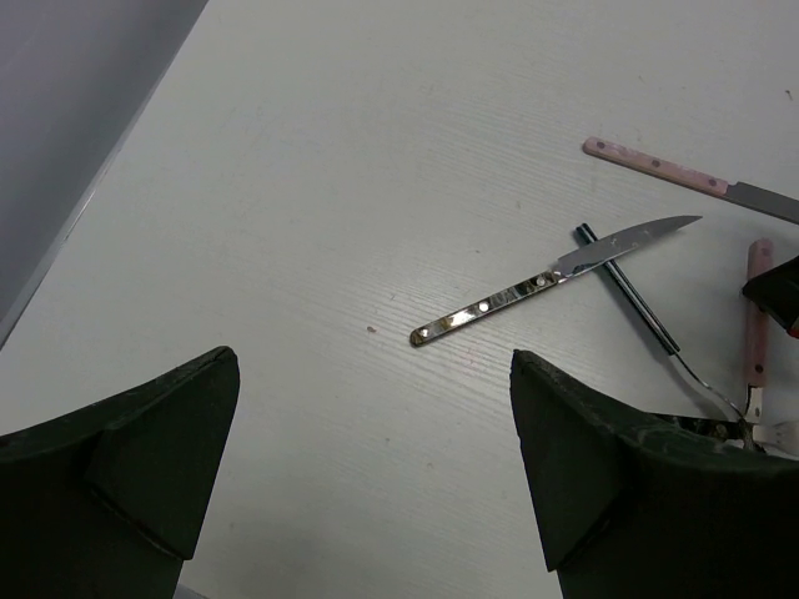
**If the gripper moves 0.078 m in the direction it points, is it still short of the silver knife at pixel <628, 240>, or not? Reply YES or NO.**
YES

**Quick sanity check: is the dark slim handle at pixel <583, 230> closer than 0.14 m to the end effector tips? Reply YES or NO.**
NO

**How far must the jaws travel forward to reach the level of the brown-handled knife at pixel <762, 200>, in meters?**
Approximately 0.227 m

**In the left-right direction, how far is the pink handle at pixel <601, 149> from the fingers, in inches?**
Right 6.8 in

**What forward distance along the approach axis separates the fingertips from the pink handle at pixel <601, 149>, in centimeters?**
Approximately 26.5 cm

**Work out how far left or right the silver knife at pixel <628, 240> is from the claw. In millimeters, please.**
Right 186 mm

